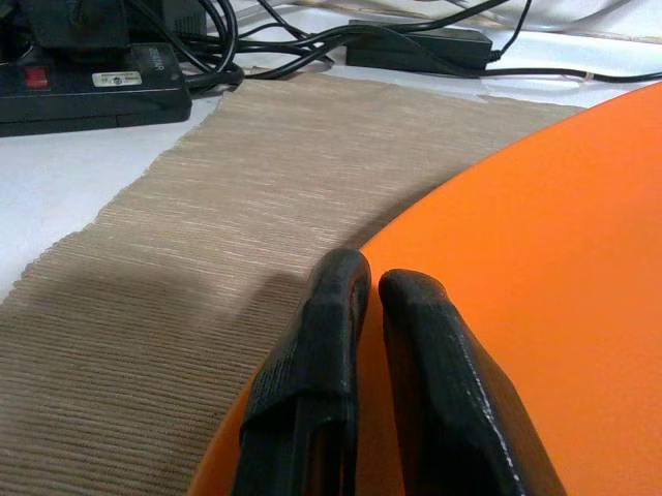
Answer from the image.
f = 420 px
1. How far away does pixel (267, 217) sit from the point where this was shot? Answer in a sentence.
The camera depth at pixel (267, 217) is 17.9 centimetres.
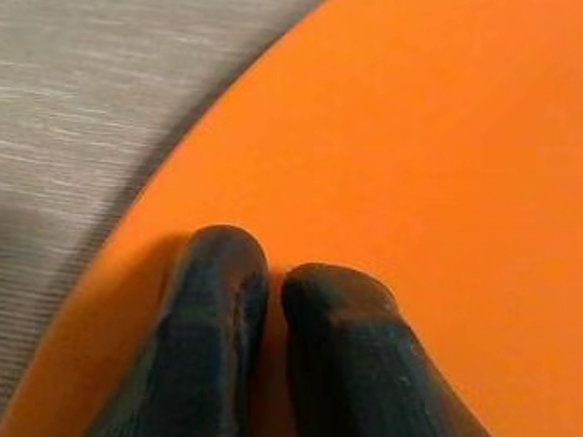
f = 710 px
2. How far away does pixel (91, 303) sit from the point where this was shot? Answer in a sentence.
The camera depth at pixel (91, 303) is 10.5 centimetres.
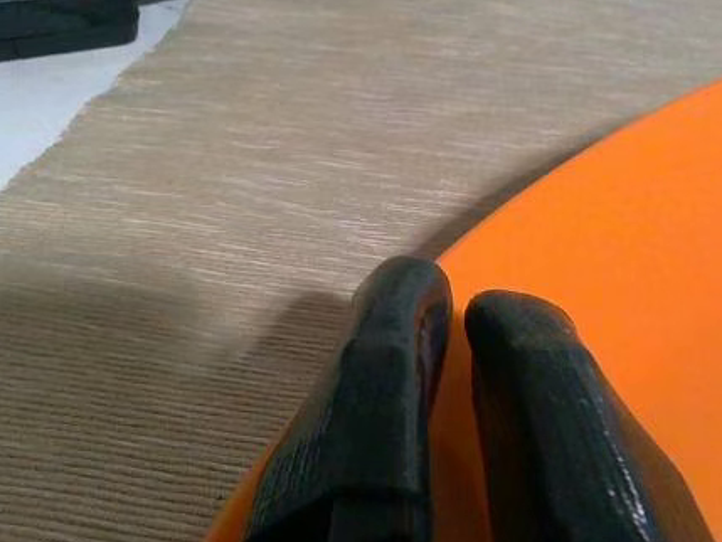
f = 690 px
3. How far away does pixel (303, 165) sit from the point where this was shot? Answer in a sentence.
The camera depth at pixel (303, 165) is 18.7 centimetres.
